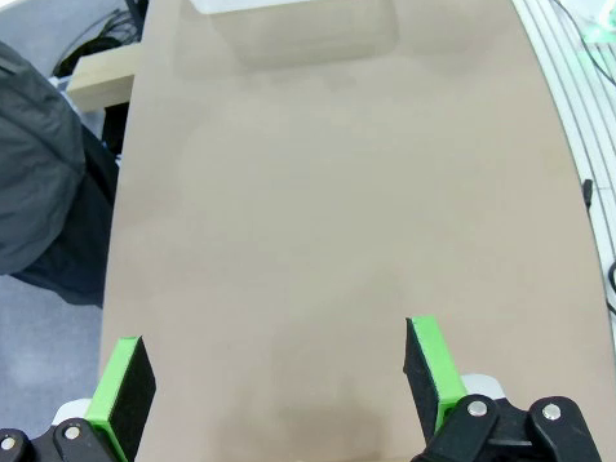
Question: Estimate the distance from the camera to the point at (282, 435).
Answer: Close to 0.464 m.

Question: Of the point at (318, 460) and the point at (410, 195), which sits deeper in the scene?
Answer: I think the point at (410, 195).

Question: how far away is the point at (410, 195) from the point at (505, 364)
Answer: Best guess: 0.222 m.

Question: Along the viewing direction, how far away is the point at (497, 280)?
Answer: I'd say 0.494 m.

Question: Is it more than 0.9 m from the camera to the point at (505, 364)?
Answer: No

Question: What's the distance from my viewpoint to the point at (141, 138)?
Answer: It's about 0.616 m away.

